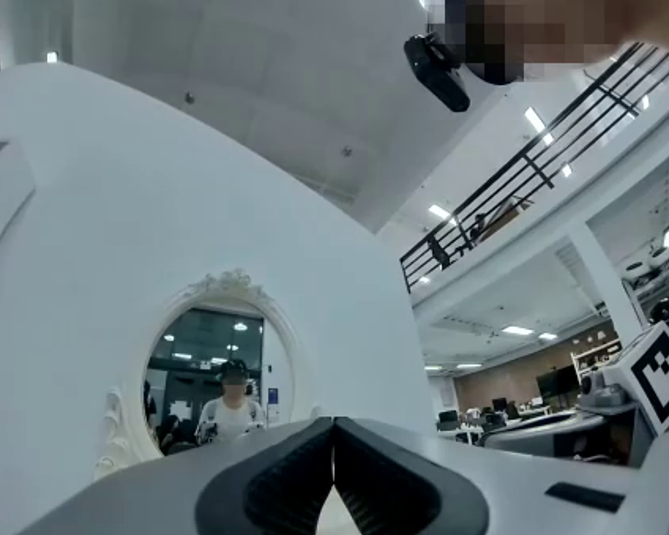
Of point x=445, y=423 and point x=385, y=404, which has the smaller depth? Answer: Point x=385, y=404
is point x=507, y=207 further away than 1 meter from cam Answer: Yes
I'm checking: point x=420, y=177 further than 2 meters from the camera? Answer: Yes
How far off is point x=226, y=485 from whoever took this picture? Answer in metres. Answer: 0.05 meters
